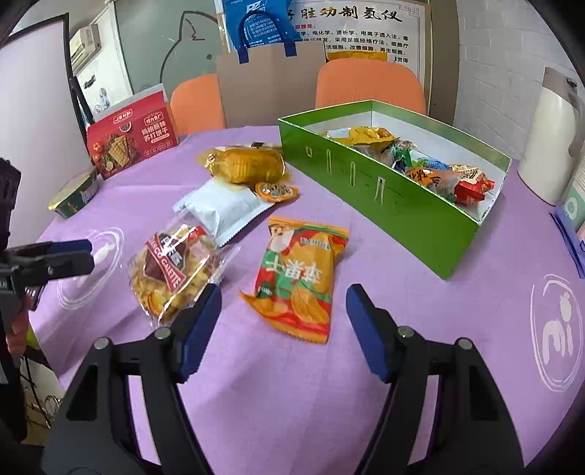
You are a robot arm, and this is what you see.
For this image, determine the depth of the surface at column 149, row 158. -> 0.464 m.
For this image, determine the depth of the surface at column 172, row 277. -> 0.163 m.
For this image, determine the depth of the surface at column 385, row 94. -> 0.543 m.
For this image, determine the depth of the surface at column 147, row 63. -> 0.949 m.
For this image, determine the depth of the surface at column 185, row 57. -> 0.909 m.
